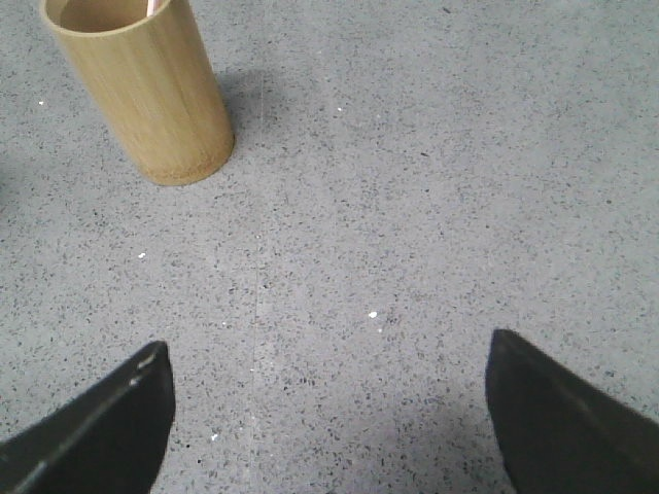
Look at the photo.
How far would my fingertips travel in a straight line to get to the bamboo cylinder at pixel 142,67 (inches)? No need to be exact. The bamboo cylinder at pixel 142,67 is 9 inches away.
